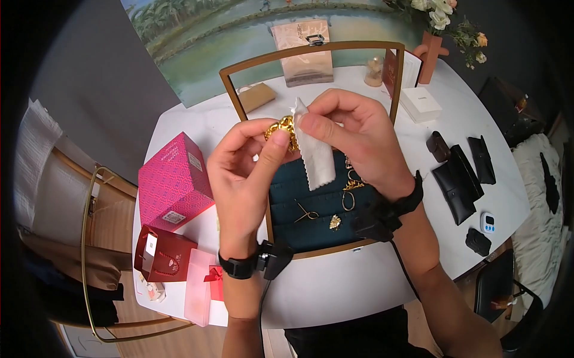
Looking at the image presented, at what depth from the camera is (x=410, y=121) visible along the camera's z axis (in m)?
0.472

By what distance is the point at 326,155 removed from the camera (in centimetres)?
18.3

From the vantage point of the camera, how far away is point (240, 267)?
0.207 m

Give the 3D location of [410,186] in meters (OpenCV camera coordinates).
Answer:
(0.123, 0.002, 0.169)

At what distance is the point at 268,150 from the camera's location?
153 millimetres

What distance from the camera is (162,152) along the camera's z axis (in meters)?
0.446

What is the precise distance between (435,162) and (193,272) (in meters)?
0.718

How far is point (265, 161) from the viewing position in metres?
0.151

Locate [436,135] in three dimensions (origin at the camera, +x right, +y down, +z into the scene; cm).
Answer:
(38.8, -13.6, 38.6)

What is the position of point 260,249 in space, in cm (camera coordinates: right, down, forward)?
(-4.8, 8.8, 23.3)

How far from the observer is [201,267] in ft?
1.271

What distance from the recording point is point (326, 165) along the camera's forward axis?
0.189 meters

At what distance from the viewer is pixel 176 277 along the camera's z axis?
1.162 ft

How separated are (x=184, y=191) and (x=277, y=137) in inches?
12.88
